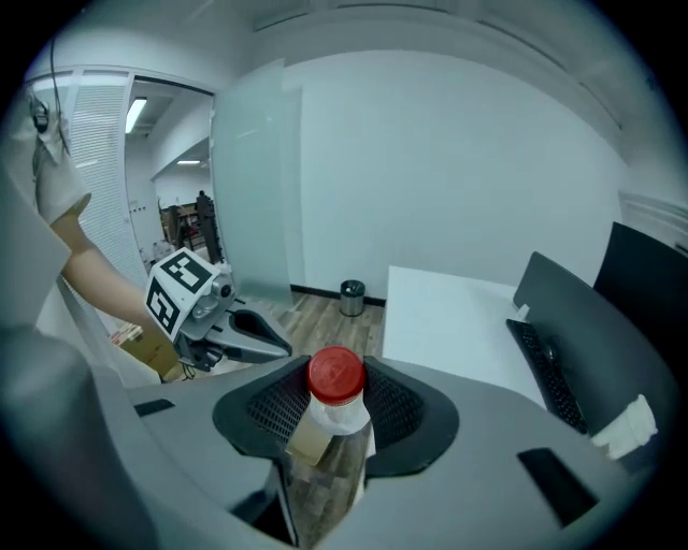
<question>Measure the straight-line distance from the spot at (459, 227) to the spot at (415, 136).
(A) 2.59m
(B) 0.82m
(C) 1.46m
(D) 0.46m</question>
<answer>B</answer>
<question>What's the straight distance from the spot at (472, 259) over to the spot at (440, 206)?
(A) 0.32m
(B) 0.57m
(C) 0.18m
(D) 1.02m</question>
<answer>B</answer>
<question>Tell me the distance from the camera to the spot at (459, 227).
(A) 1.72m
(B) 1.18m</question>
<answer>B</answer>
